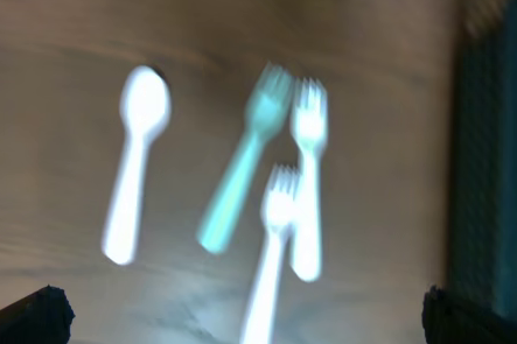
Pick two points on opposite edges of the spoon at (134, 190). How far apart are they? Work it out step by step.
Real span ≈ 16.9 cm
Opposite edges: (125, 264), (150, 67)
Apparent span = √((150 - 125)² + (264 - 67)²) = 199 px
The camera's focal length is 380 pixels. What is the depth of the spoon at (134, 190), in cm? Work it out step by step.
Distance from the camera = focal length · real span / apparent span = 380 · 16.9 / 199 = 32.3 cm
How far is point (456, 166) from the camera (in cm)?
31.4
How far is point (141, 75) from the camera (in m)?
0.322
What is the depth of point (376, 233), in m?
0.325
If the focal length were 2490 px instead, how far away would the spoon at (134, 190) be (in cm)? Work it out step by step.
Distance from the camera = focal length · real span / apparent span = 2490 · 16.9 / 199 = 211.5 cm
